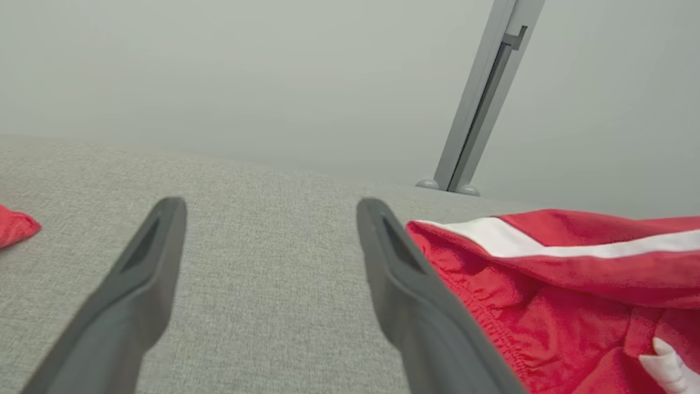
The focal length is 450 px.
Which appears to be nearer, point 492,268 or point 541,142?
point 492,268

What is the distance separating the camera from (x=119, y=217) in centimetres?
30.6

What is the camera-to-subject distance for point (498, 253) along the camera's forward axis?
0.290 m

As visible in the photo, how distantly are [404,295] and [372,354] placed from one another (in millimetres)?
182

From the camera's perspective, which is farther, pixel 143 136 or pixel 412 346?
pixel 143 136

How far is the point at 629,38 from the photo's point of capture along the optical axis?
0.680 m

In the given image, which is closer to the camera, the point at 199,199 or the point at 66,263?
the point at 66,263

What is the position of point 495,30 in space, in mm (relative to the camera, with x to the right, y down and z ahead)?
(207, -240, 665)

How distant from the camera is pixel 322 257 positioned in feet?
1.029

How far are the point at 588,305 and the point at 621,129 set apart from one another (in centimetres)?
58.6

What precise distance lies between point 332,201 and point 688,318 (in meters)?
0.244

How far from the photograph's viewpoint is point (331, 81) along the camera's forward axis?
26.87 inches

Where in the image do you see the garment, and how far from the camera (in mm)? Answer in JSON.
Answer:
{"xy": [613, 321], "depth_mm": 262}

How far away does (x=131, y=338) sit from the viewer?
6.9 centimetres

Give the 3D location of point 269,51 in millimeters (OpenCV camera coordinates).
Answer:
(-120, -219, 653)

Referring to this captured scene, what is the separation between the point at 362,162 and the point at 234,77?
0.250 m

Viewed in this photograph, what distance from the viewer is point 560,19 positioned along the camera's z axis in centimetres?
66.3

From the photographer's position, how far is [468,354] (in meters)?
0.070
